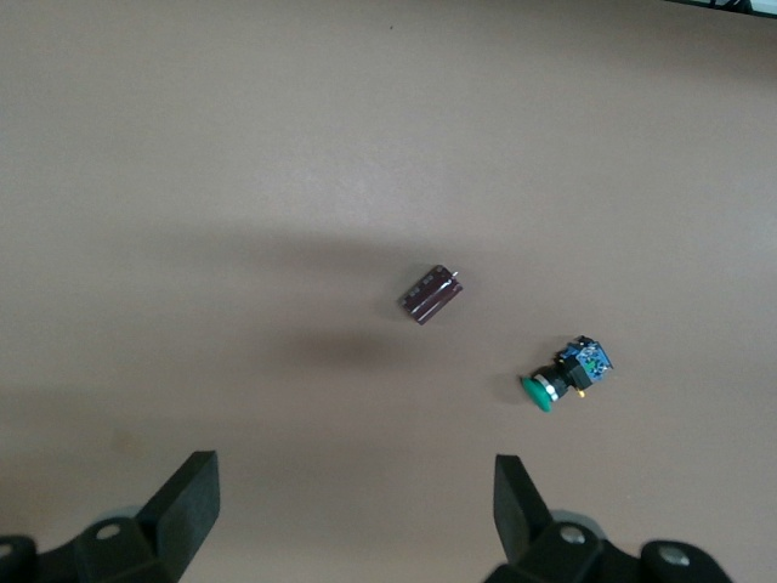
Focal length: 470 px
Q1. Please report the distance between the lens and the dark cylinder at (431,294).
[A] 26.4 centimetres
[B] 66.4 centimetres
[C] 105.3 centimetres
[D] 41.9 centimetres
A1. D

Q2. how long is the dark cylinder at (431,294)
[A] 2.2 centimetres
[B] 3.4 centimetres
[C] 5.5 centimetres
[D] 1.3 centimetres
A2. C

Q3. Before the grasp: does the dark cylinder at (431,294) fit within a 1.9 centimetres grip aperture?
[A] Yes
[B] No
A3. B

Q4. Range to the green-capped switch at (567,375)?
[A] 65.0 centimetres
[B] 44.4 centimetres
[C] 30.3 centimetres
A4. B

